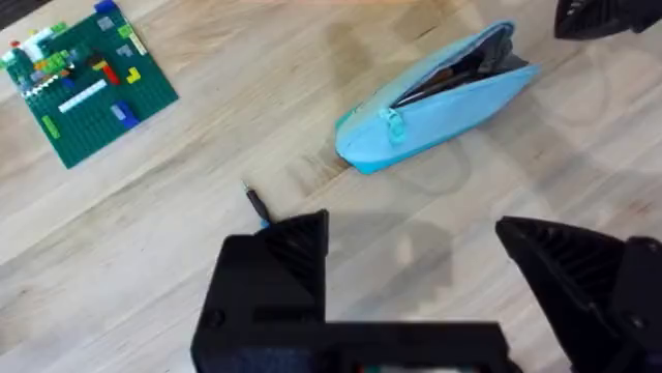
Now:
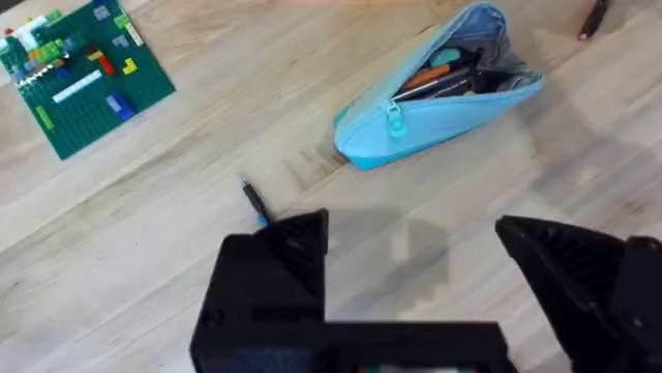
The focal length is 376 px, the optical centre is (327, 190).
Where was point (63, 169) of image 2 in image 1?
[69, 177]
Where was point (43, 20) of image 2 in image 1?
[49, 32]
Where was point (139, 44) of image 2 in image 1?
[142, 53]
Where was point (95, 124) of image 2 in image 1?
[100, 133]
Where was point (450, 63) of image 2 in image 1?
[453, 68]
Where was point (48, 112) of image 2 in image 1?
[54, 122]
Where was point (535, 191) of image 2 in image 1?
[538, 192]
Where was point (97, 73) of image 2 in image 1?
[102, 82]
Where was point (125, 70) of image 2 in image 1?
[129, 79]
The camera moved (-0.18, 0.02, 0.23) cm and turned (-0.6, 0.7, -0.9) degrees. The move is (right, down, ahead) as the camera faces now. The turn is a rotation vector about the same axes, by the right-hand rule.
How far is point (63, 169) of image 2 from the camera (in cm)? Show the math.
Same point in image 1: (69, 177)
Lens distortion: small
Corrected for the turn = (69, 177) rotated by (0.6, -0.7, 0.9) degrees = (62, 169)
Parallax in x = 62 - 63 = -1 px, too small to triangulate
Depth by eye ≈ 45.9 cm
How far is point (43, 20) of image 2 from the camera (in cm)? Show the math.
Same point in image 1: (49, 32)
Lens distortion: small
Corrected for the turn = (49, 32) rotated by (0.6, -0.7, 0.9) degrees = (43, 21)
Parallax in y = 21 - 20 = 1 px, too small to triangulate
Depth by eye ≈ 44.0 cm
